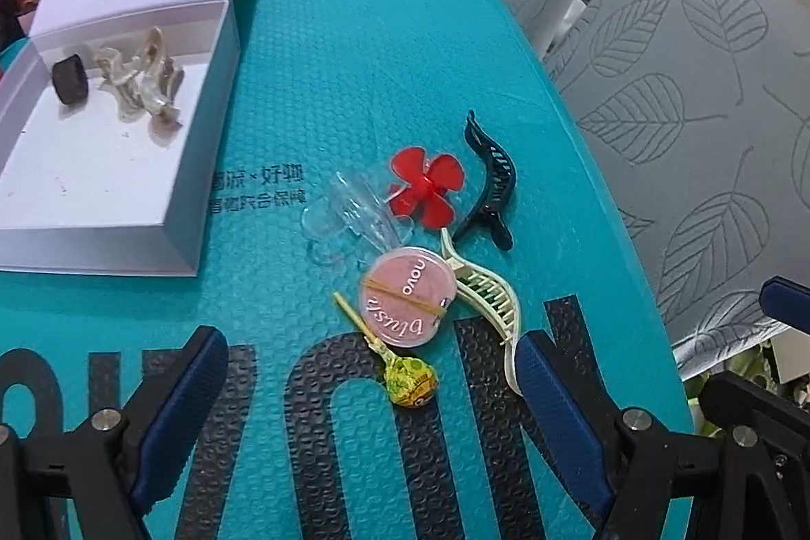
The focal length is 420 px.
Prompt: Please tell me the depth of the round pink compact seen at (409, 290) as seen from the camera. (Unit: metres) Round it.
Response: 0.23 metres.

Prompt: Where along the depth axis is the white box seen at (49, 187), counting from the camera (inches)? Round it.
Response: 11 inches.

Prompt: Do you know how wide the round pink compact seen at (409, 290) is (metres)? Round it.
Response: 0.05 metres.

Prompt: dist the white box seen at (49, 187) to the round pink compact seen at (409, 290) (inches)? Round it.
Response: 11 inches.

